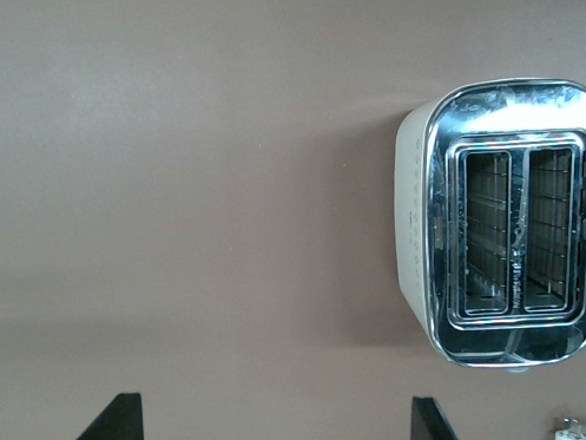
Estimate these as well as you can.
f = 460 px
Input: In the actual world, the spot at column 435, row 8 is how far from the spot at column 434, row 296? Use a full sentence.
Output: The distance from the spot at column 435, row 8 to the spot at column 434, row 296 is 33.8 centimeters.
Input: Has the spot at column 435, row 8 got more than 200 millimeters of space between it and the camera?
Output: Yes
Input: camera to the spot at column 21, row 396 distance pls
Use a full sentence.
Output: The camera is separated from the spot at column 21, row 396 by 61.4 centimeters.
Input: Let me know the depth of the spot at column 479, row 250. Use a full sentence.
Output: The z-distance from the camera to the spot at column 479, row 250 is 44.6 centimeters.
